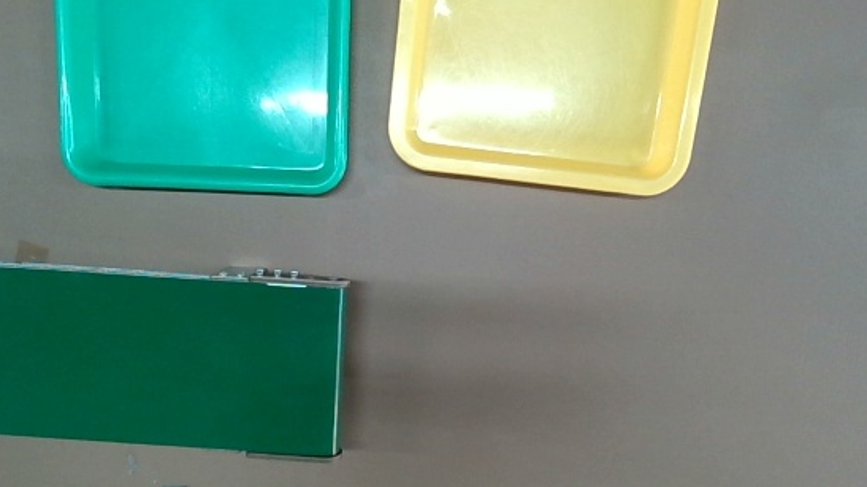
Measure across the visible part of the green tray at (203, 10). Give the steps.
Actual span ~ 25.1 cm
Edges: (59, 47), (347, 47)
Apparent span = 347 - 59 = 288 px
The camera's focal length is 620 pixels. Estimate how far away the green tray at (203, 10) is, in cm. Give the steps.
Depth = focal length * actual span / apparent span = 620 * 25.1 / 288 = 54.0 cm
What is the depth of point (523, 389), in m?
0.591
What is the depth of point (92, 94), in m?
0.550
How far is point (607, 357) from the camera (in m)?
0.585
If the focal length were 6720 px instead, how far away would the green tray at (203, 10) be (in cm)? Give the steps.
Depth = focal length * actual span / apparent span = 6720 * 25.1 / 288 = 585.7 cm
